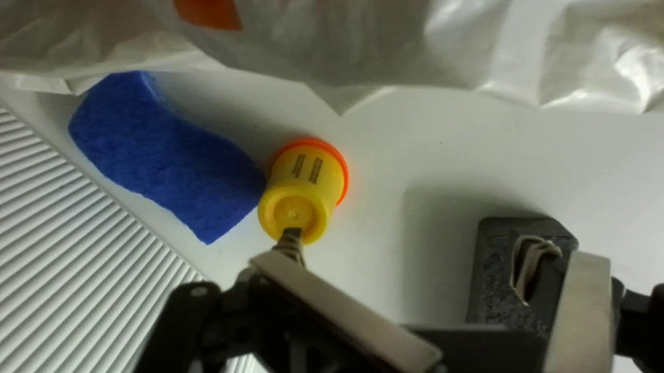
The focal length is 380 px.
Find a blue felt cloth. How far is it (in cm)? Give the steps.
Pixel: (174, 162)
Opposite edges: (137, 192), (191, 124)
Size in the image = sqrt((191 - 137)**2 + (192 - 124)**2) = 87 px
True size ~ 5.5 cm
Distance = focal length * true size / size in the image = 380 * 5.5 / 87 = 24.0 cm
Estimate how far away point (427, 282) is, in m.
0.269
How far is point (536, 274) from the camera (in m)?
0.140
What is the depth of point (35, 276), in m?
0.198
